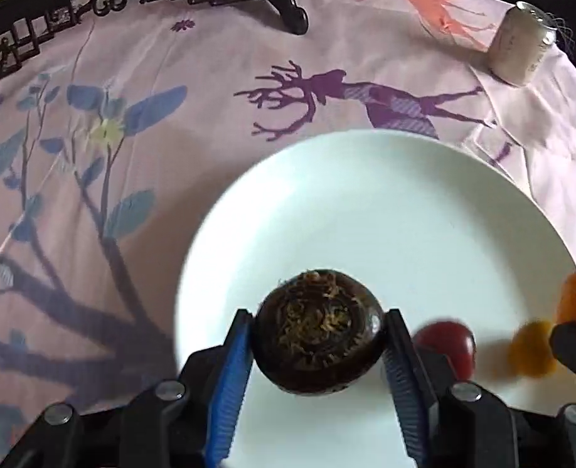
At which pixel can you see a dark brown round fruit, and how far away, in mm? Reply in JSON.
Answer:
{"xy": [320, 340], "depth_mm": 110}

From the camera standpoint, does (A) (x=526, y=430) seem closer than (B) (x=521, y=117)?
Yes

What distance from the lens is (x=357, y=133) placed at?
0.248m

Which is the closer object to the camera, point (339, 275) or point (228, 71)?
point (339, 275)

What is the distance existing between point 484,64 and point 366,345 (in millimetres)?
411

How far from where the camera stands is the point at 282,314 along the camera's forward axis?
117 millimetres

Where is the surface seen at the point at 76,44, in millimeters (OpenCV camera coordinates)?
(-234, -200, 336)

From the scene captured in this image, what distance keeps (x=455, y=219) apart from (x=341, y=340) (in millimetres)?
180

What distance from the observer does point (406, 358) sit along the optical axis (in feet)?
0.310

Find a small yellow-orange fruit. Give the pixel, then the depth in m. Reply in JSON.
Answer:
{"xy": [533, 349], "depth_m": 0.181}

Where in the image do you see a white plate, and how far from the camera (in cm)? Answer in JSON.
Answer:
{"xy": [379, 211], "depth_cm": 25.0}

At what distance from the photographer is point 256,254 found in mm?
223

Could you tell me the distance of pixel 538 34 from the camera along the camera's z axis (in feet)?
1.000

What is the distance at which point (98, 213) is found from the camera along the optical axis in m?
0.241

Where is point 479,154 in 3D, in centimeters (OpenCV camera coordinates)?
(15.8, -6.6, 28.8)

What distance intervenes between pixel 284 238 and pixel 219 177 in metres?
0.067

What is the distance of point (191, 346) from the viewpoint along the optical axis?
0.174 meters

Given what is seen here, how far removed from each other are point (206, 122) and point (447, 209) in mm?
191

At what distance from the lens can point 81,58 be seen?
324 millimetres

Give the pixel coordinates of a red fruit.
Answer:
(445, 346)

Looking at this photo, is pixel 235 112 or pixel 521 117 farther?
pixel 521 117
